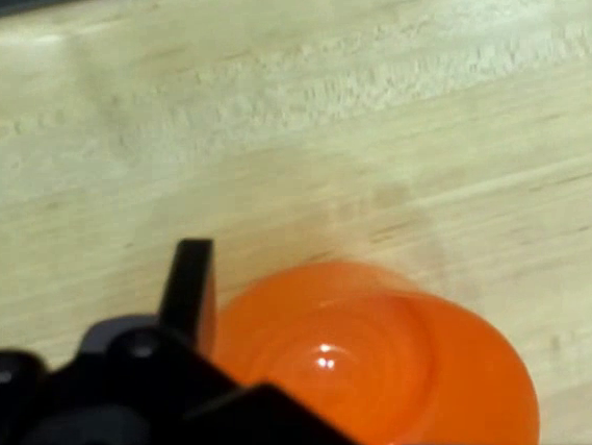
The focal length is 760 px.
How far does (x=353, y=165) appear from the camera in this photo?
0.821 ft

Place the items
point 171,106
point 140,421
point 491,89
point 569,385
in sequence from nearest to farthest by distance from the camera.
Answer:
point 140,421
point 171,106
point 491,89
point 569,385

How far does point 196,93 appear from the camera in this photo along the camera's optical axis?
0.230m

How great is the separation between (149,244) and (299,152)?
0.185 feet

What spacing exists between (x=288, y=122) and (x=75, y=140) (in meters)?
0.066

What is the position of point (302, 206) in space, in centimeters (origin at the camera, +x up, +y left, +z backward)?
(0.5, -0.2, -25.2)

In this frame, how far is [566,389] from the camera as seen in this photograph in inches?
11.97

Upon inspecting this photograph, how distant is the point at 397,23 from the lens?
23.5cm

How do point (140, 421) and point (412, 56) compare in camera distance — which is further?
point (412, 56)

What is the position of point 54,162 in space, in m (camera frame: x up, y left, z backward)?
(0.018, 0.073, -0.229)

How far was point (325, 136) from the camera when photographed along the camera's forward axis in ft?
0.801

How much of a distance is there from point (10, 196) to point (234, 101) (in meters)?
0.074

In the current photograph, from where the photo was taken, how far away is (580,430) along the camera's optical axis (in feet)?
1.028

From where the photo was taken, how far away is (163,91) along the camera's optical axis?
0.747 ft

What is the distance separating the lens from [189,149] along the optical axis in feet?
0.775

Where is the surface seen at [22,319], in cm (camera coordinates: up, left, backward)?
(-3.1, 8.8, -24.6)

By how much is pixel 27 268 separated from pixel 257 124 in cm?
8.5

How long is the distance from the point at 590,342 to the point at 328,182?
12.7 cm

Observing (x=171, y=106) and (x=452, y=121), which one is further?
(x=452, y=121)

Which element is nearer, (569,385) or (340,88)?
(340,88)

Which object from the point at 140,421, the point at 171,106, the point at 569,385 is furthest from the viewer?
the point at 569,385

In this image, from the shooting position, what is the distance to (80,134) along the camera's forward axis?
0.228 meters

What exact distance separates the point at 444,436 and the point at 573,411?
7.4 cm
